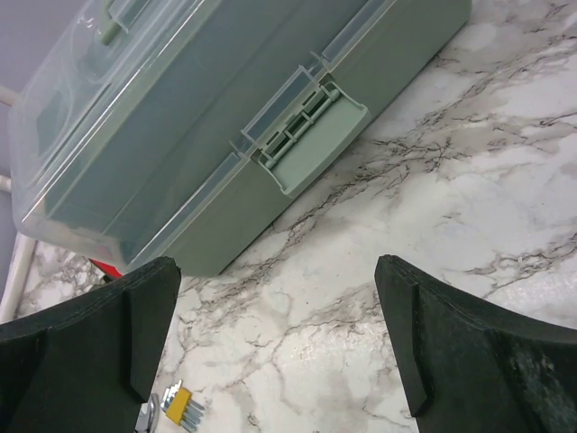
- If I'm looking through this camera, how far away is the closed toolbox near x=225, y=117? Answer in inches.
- 10.7 in
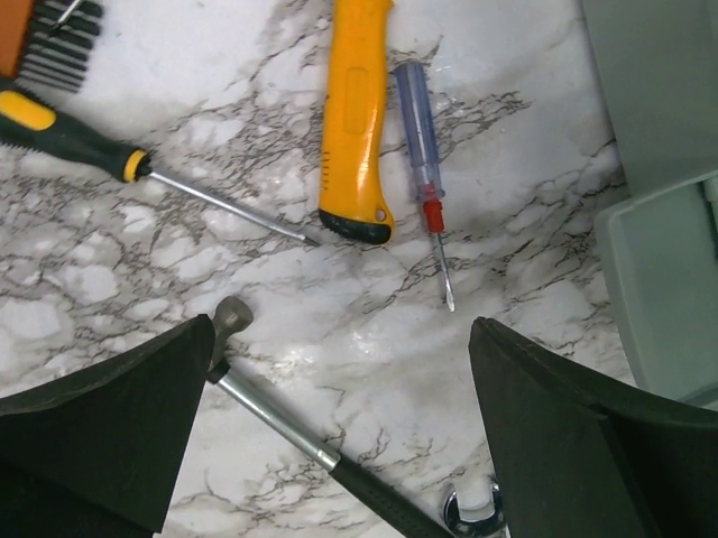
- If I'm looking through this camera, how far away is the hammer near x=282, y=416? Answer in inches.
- 10.2 in
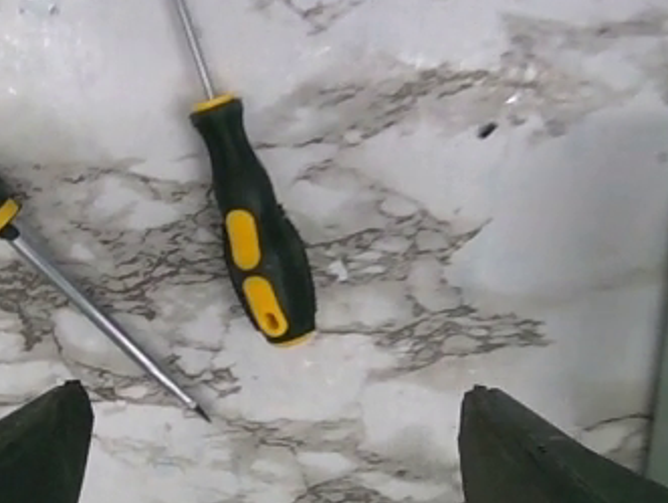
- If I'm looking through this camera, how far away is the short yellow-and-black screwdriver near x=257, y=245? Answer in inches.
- 10.0 in
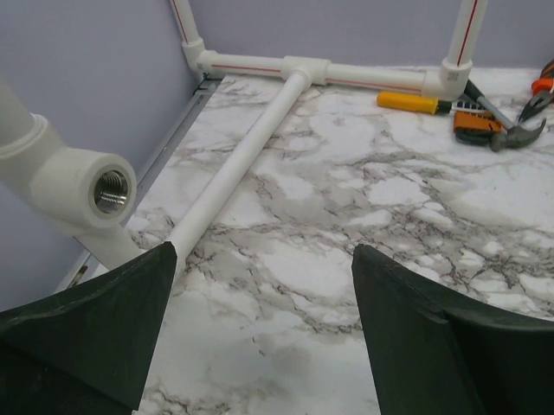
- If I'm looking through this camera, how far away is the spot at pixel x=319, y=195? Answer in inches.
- 13.7 in
